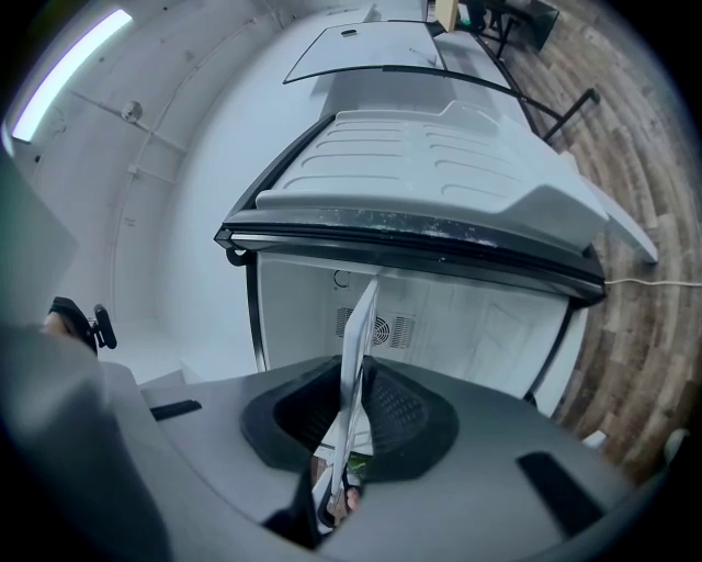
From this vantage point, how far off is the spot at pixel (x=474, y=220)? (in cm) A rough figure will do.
10 centimetres

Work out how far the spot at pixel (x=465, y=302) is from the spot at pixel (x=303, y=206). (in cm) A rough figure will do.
37 centimetres

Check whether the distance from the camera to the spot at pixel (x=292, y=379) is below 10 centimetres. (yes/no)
Yes

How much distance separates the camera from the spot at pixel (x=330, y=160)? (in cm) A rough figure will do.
19 centimetres

